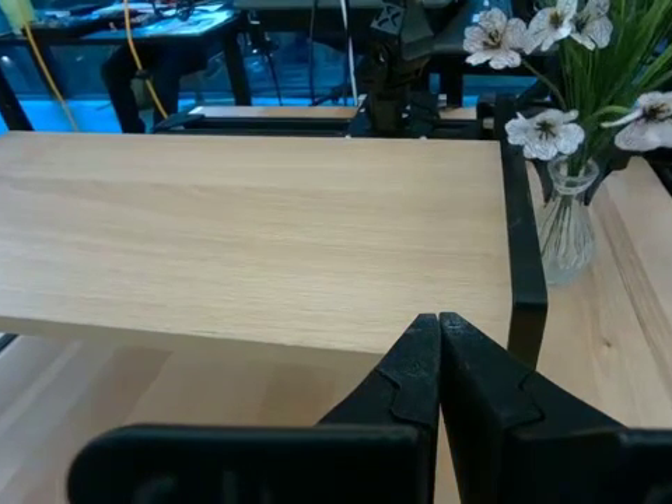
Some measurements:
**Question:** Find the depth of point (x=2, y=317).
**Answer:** 8 inches.

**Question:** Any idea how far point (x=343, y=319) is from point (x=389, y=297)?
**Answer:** 1 inch.

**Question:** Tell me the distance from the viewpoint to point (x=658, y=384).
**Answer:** 12 inches.

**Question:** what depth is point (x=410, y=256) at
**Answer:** 8 inches.

